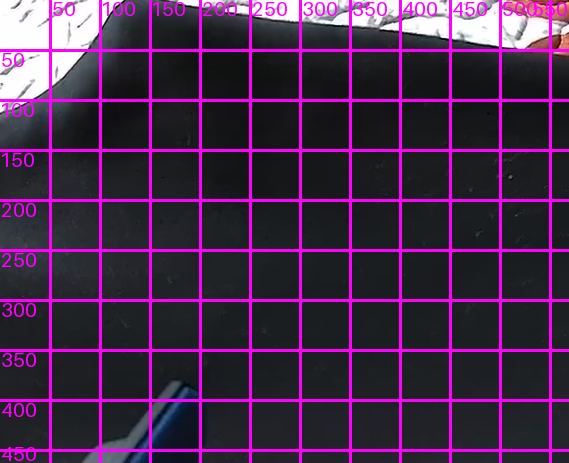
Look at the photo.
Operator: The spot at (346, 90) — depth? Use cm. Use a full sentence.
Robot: Relative to the camera, the spot at (346, 90) sits at a depth of 18.3 cm.
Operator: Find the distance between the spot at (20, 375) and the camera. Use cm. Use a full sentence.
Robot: Seen from the camera, the spot at (20, 375) lies at a depth of 13.9 cm.
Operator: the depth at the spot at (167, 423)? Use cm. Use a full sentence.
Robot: The distance from the camera to the spot at (167, 423) is 10.0 cm.
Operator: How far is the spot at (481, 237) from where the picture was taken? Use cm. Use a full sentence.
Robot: The spot at (481, 237) is at a depth of 16.0 cm.
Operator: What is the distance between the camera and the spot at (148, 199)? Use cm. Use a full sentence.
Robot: From the viewpoint of this photo, the spot at (148, 199) is 16.7 cm away.
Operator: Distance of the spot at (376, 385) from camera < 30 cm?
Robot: Yes
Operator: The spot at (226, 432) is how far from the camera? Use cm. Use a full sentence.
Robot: From where the picture was taken, the spot at (226, 432) is about 13.3 cm away.
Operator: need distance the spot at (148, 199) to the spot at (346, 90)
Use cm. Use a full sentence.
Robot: The segment joining the spot at (148, 199) and the spot at (346, 90) has a length of 7.8 cm.
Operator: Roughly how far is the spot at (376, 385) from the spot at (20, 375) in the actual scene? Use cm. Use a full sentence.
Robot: Measured point to point, the spot at (376, 385) and the spot at (20, 375) are 10.4 cm apart.
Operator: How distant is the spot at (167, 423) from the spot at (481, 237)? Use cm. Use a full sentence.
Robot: The distance of the spot at (481, 237) from the spot at (167, 423) is about 11.1 cm.
